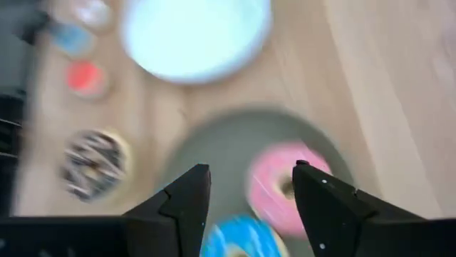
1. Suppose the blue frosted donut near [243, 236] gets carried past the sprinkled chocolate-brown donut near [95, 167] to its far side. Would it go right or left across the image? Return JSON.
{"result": "left"}
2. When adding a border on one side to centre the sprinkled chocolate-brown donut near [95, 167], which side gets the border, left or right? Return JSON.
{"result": "left"}
